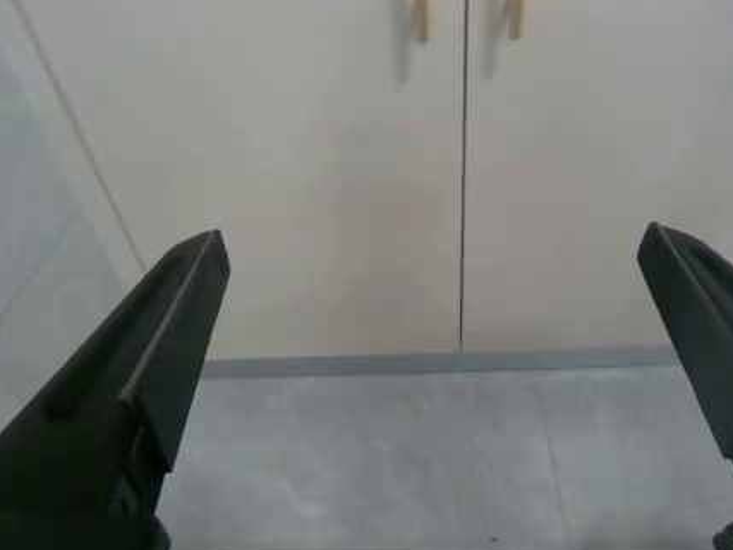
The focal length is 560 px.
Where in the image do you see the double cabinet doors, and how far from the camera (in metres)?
[467, 145], 0.571 metres

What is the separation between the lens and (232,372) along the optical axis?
0.923m

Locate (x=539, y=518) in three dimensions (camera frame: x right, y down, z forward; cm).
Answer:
(22.6, 31.7, 71.0)

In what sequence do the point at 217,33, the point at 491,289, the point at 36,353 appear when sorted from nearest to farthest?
the point at 217,33 < the point at 36,353 < the point at 491,289

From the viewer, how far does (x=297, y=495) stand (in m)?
0.773

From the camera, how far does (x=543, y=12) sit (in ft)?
1.567

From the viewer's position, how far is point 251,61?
0.527 m

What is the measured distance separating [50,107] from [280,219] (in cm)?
25.7

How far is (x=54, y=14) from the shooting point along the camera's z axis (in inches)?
20.18

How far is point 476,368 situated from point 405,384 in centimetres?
11.5

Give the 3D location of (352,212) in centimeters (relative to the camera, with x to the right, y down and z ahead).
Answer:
(-1.6, -7.2, 63.9)

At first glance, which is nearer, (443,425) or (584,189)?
(584,189)

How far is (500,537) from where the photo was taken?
69.9cm

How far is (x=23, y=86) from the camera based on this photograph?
1.844 ft

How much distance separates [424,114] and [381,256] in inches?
7.64

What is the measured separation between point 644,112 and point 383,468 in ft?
1.852

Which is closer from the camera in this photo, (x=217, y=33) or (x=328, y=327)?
(x=217, y=33)

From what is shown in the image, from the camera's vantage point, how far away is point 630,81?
51.2 cm
